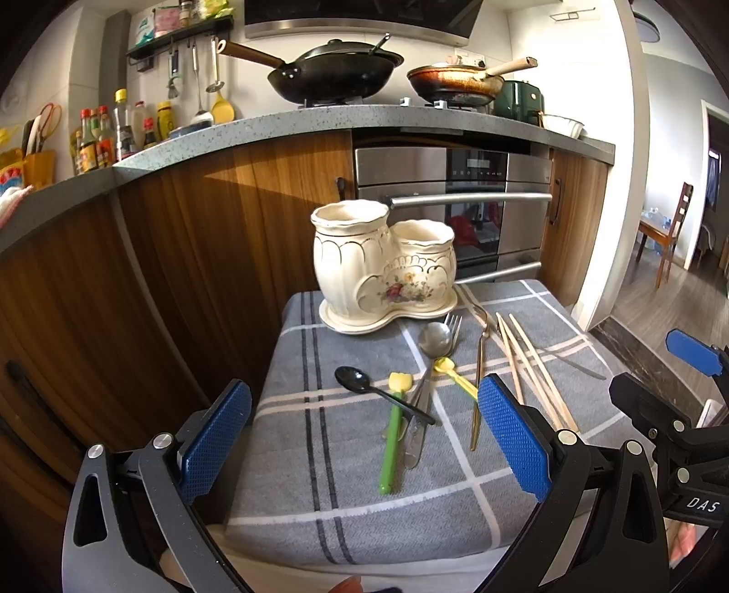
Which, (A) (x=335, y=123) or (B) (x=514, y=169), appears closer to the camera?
(A) (x=335, y=123)

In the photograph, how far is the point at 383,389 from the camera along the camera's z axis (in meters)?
0.28

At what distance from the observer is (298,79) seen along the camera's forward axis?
50.4cm

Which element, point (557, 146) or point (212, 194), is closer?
point (212, 194)

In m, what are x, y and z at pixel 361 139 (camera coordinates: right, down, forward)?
(-0.005, -0.322, 0.494)

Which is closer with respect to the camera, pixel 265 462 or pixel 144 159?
pixel 265 462

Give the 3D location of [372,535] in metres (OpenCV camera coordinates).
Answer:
(0.006, 0.175, 0.157)

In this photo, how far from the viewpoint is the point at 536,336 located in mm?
325

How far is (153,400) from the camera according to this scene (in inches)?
15.80

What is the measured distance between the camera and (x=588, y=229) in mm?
808

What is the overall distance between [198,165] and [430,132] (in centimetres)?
52.8

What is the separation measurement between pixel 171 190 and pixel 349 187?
0.34m

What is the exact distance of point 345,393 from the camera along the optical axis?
280mm

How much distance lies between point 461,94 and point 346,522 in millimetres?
961

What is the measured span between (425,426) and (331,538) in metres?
0.13

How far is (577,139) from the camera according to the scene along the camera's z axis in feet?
1.82

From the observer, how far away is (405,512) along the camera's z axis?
17.2 centimetres
